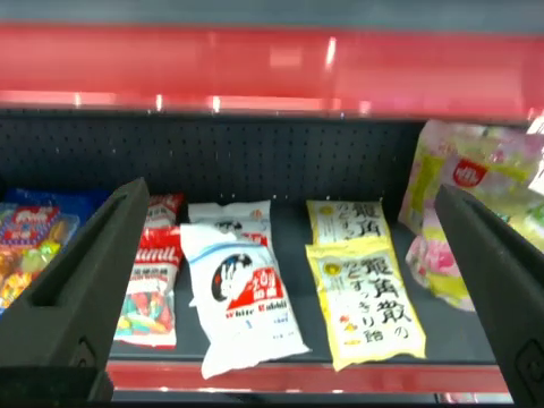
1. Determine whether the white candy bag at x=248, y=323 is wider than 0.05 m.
Yes.
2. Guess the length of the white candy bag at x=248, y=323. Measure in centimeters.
15.7 cm.
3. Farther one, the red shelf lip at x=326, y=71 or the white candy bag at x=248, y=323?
The white candy bag.
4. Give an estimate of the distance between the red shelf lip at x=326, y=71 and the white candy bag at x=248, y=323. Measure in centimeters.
30.8 cm.
